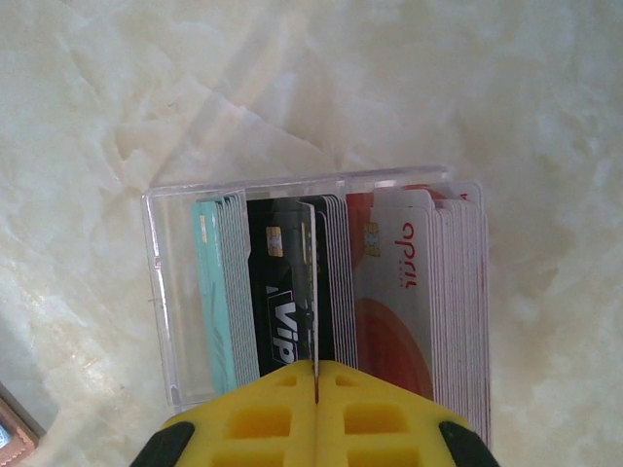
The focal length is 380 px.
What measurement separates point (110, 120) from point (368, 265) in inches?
5.21

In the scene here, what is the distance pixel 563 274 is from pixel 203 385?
189mm

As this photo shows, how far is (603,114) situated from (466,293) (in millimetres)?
151

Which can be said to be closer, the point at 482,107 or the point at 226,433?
the point at 226,433

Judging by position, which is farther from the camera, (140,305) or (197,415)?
(140,305)

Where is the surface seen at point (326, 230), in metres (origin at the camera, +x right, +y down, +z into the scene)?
(0.005, -0.002, 0.122)

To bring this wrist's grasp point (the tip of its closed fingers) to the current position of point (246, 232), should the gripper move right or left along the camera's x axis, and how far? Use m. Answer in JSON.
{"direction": "left", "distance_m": 0.022}

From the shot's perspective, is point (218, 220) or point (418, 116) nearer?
point (218, 220)

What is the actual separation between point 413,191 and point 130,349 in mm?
153

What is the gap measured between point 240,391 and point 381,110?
5.74 inches

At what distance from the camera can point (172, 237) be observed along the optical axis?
177mm

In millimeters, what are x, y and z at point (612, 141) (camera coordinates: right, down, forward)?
(151, -48, 190)

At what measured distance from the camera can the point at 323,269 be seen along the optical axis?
12.3cm

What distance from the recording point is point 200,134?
0.174 m

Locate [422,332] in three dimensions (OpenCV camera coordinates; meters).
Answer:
(0.032, 0.027, 0.110)

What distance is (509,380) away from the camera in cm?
19.9

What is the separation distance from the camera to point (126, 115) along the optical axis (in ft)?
0.561

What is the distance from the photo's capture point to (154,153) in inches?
6.84

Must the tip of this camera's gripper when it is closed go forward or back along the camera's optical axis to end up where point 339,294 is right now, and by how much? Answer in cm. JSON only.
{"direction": "forward", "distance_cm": 3.1}

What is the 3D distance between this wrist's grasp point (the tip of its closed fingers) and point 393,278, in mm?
42

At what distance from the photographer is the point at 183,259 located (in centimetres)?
17.8

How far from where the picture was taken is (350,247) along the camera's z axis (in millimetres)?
137

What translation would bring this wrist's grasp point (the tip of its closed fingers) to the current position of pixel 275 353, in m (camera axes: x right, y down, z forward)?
(-0.014, 0.010, 0.055)

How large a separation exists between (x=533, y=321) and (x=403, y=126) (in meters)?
0.121

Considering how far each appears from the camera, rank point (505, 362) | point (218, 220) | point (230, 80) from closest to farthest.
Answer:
point (218, 220)
point (230, 80)
point (505, 362)

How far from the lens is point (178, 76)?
0.561ft

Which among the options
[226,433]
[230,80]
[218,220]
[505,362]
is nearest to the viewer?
[226,433]
